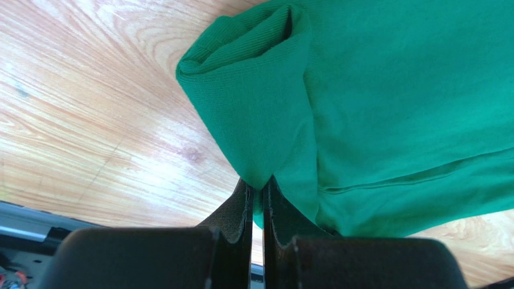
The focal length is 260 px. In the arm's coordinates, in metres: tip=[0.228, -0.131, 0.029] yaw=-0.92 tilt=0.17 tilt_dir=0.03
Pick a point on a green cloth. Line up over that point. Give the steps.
Green cloth: at (350, 91)
Going straight down, the gripper lands at: (256, 151)
Error right in the picture ≈ 0.051 m
Error up in the picture ≈ 0.043 m
Picture right, in the arm's axes = (cos(yaw), sin(yaw)) = (cos(-0.92), sin(-0.92)) = (0.606, -0.796)
Picture up, in the arm's axes = (-sin(yaw), cos(yaw)) = (0.796, 0.606)
Move = error right · picture right + error up · picture up = 0.051 · (0.606, -0.796) + 0.043 · (0.796, 0.606) = (0.065, -0.015) m
Goal = tip + move = (0.228, -0.131) + (0.065, -0.015) = (0.293, -0.146) m
Distance to move = √(0.065² + (-0.015)²) = 0.067 m
Lined up before moving (within 0.02 m)? 0.067 ≥ 0.02, so no
